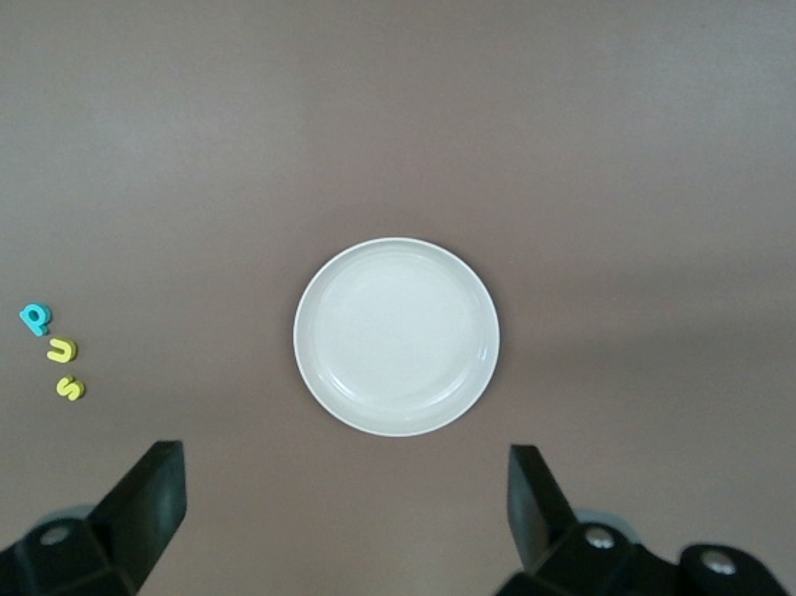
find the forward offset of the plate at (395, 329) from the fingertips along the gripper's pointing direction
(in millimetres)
380 mm.
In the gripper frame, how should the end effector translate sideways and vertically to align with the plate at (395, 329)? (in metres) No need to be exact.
0.02 m to the right / 0.06 m down.
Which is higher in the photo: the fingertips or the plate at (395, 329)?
The plate at (395, 329).
